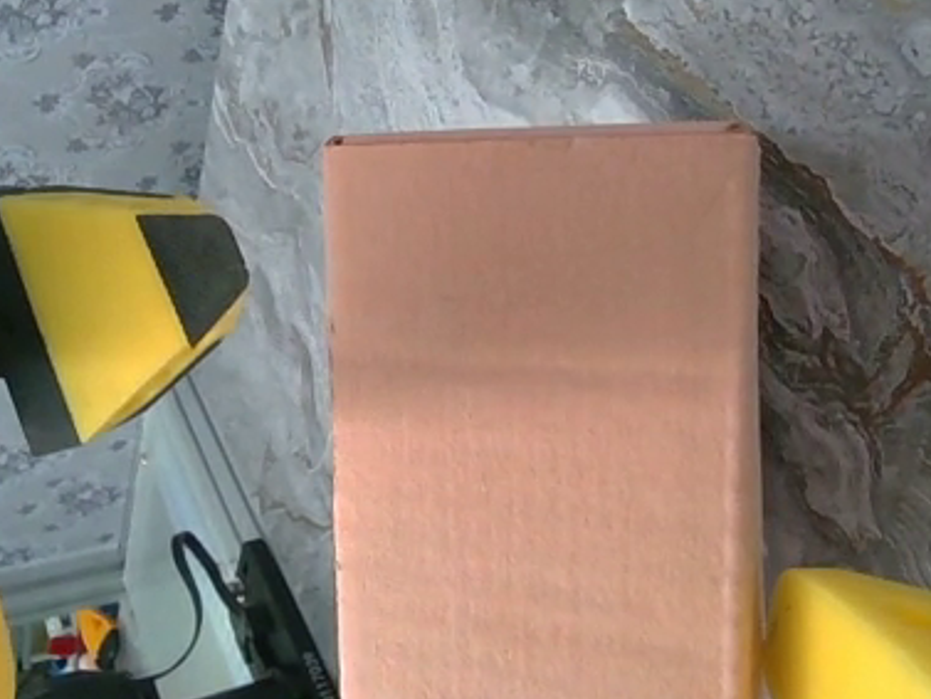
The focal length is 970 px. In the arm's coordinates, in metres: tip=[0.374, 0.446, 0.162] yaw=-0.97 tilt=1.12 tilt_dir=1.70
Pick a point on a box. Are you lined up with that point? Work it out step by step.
Box: at (546, 290)
Spot straight below the gripper: (487, 597)
Error right in the picture ~ 0.006 m
Error up in the picture ~ 0.031 m
Picture right, in the arm's axes = (cos(yaw), sin(yaw)) = (cos(-0.97), sin(-0.97)) = (0.565, -0.825)
Picture up, in the arm's axes = (-sin(yaw), cos(yaw)) = (0.825, 0.565)
Move = error right * picture right + error up * picture up = 0.006 * (0.565, -0.825) + 0.031 * (0.825, 0.565) = (0.029, 0.013) m
New position = tip + move = (0.374, 0.446) + (0.029, 0.013) = (0.403, 0.459) m
Distance to move = sqrt(0.029**2 + 0.013**2) = 0.032 m
Lined up (within 0.02 m)? 0.032 >= 0.02, so no
